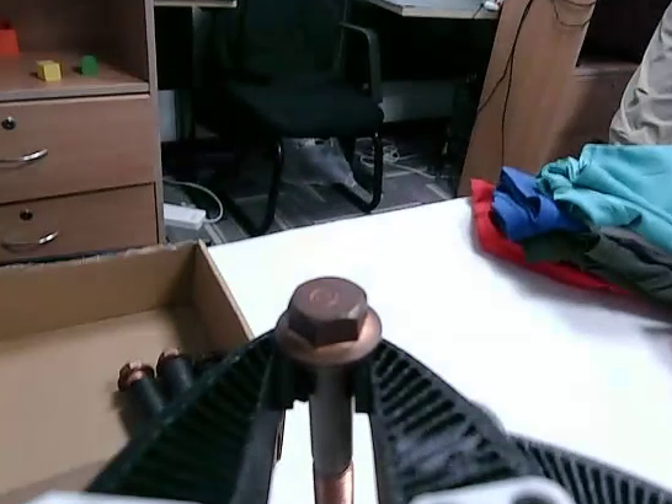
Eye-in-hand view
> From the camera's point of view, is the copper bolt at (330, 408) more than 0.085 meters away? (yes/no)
yes
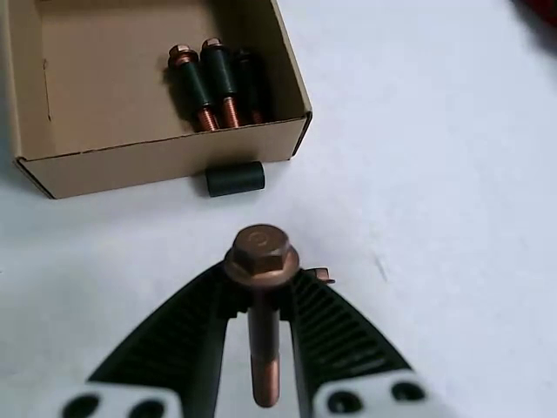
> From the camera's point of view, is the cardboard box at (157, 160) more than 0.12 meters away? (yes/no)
yes
